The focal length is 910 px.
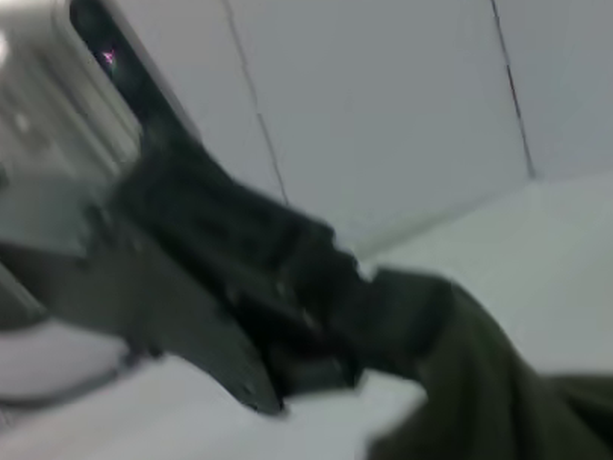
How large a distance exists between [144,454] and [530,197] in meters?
0.731

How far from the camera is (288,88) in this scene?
40.50 inches

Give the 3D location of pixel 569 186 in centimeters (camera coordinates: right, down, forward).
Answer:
(35.6, -5.9, 122.7)

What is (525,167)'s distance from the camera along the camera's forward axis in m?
1.261

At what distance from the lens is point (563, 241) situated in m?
0.941

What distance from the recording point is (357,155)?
3.570ft

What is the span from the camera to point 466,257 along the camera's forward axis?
1002 mm

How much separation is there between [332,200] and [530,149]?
35.1cm

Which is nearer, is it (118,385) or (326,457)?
(326,457)

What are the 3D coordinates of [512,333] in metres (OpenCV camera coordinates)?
(0.159, 0.080, 0.695)

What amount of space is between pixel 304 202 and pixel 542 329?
1.381 feet

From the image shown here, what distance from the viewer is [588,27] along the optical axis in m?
1.137

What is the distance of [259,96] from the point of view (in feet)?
3.306

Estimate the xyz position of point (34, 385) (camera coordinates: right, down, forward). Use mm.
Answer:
(-251, 144, 864)

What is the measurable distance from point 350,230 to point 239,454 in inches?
19.46

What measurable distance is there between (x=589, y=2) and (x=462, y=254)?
360mm

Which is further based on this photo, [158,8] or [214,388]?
[158,8]

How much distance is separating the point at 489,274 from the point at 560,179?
405 millimetres

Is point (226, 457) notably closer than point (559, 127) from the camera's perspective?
Yes

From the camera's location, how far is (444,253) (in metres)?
1.066

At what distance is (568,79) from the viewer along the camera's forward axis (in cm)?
118.3

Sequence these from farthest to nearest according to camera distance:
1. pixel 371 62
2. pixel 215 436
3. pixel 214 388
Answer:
pixel 371 62, pixel 214 388, pixel 215 436

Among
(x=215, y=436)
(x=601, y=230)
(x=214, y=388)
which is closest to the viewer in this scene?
(x=215, y=436)
